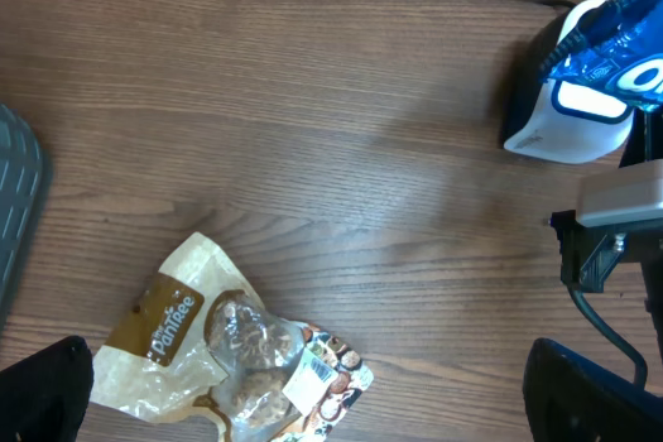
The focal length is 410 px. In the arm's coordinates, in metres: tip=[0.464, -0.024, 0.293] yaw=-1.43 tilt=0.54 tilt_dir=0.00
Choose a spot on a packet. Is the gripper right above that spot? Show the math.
Packet: at (203, 358)
Where the gripper would land: (276, 276)
Gap right in the picture: about -0.062 m
Gap up in the picture: about -0.068 m
Picture right, in the arm's axes = (cos(yaw), sin(yaw)) = (cos(-1.43), sin(-1.43)) = (0.140, -0.990)
Picture up, in the arm's axes = (-sin(yaw), cos(yaw)) = (0.990, 0.140)
Move = gap right * picture right + gap up * picture up = -0.062 * (0.140, -0.990) + (-0.068) * (0.990, 0.140) = (-0.076, 0.052) m
Target = tip + move = (0.464, -0.024) + (-0.076, 0.052) = (0.388, 0.028) m
Distance to move = sqrt((-0.076)^2 + 0.052^2) = 0.092 m
Lined up (within 0.02 m)? 0.092 >= 0.02, so no
